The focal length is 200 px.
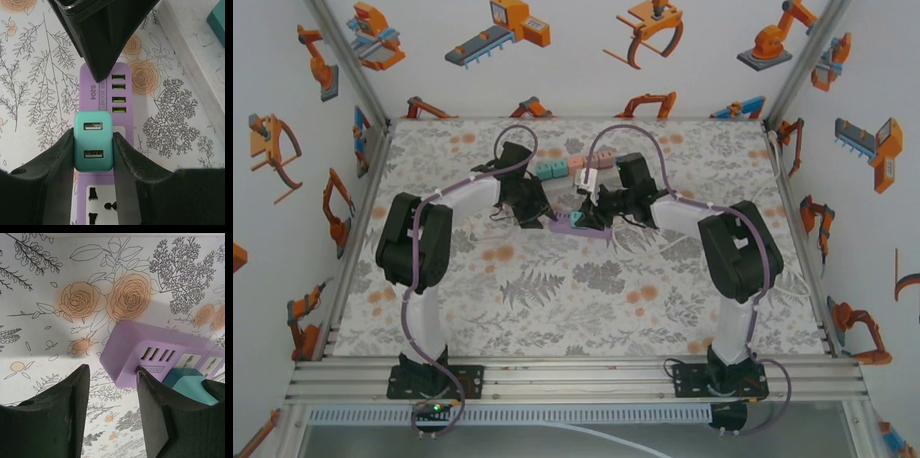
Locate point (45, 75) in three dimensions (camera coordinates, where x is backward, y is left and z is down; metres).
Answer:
(-0.212, 0.073, -0.040)

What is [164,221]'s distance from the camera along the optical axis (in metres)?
0.043

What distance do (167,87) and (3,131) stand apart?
18.0 centimetres

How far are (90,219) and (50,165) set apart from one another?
102 millimetres

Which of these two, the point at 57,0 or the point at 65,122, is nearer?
the point at 57,0

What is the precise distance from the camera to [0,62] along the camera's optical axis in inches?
8.22

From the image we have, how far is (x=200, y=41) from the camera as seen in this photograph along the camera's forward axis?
0.679 feet

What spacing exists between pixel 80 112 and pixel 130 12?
0.079 meters

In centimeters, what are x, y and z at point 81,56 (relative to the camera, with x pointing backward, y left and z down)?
(-21.1, 3.3, -6.0)

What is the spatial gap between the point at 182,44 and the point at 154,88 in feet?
0.175

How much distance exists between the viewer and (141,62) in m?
0.228

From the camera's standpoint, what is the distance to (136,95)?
8.66 inches

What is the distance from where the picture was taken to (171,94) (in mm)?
225

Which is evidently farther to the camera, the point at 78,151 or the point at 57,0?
the point at 78,151

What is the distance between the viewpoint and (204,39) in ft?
0.682

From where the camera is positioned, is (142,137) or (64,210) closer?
(64,210)

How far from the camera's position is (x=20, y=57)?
0.213m

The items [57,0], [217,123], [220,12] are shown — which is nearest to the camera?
[57,0]

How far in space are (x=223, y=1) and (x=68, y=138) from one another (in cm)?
18.1

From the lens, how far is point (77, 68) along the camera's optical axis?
0.218 meters

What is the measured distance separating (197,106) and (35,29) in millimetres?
199

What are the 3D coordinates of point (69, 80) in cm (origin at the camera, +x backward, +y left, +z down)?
(-21.4, 4.7, -3.4)

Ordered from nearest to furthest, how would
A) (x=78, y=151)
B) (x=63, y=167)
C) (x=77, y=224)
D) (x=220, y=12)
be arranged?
(x=63, y=167), (x=78, y=151), (x=77, y=224), (x=220, y=12)
